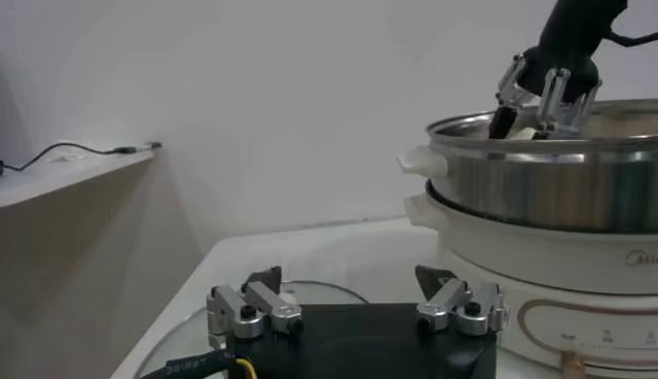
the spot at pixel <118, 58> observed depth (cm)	64.9
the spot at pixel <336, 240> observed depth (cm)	65.8
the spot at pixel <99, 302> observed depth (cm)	79.4
